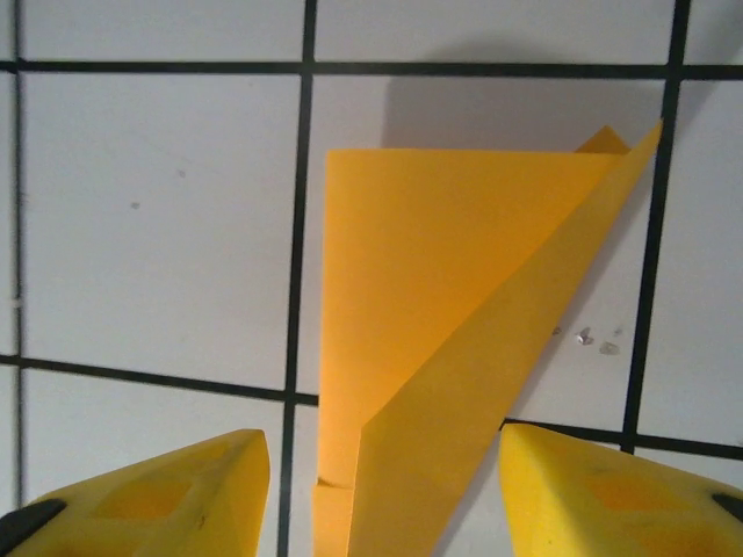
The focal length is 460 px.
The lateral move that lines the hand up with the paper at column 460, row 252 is 0.022 m right.
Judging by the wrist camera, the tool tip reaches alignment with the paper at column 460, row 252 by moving up.
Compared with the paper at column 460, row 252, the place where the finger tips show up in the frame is lower.
